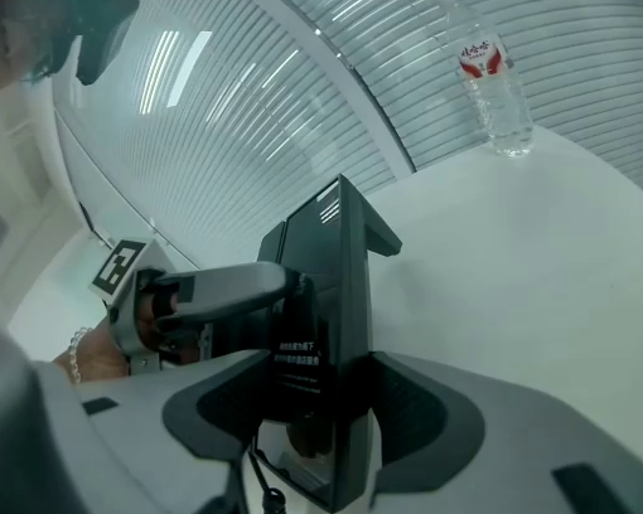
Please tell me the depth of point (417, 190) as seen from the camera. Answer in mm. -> Approximately 265 millimeters.
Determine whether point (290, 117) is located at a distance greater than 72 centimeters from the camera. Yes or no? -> no
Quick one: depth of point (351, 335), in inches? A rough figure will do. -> Depth: 4 inches.
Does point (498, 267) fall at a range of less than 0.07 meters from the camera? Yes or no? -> no
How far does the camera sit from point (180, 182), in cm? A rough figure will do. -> It's 54 centimeters away.
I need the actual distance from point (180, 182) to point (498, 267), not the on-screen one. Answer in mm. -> They're about 792 millimeters apart.
